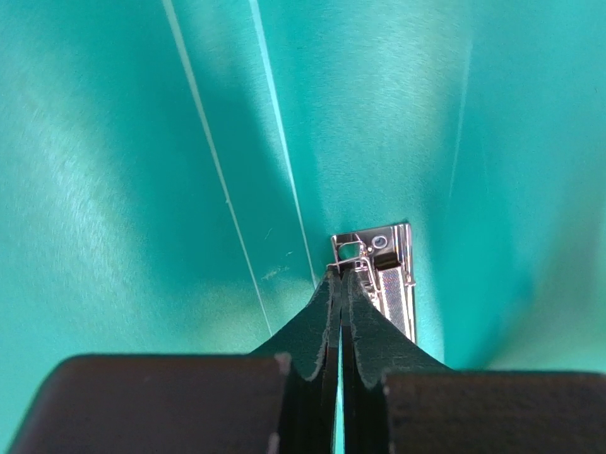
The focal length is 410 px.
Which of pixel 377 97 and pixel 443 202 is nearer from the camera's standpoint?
pixel 377 97

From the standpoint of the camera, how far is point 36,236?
125 mm

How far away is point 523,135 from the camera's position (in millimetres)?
132

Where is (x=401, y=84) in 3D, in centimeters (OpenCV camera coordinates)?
(2.9, -4.2, 11.8)

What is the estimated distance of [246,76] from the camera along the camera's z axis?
0.366ft

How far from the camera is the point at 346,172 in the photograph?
0.424ft

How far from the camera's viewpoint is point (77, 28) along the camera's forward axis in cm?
10.2

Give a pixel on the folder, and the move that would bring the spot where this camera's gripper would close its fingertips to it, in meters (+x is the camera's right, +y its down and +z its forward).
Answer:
(550, 142), offset (0.072, -0.050, -0.013)

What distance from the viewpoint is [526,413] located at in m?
0.029

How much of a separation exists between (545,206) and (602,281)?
58mm

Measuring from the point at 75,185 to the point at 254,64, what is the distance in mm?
60

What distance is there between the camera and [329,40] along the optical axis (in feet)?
0.361

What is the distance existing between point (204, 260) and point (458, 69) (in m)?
0.099

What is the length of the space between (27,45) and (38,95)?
0.011 meters

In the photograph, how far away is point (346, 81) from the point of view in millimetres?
116

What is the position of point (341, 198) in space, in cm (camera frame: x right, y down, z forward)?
(1.3, -0.9, 13.3)

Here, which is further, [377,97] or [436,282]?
[436,282]
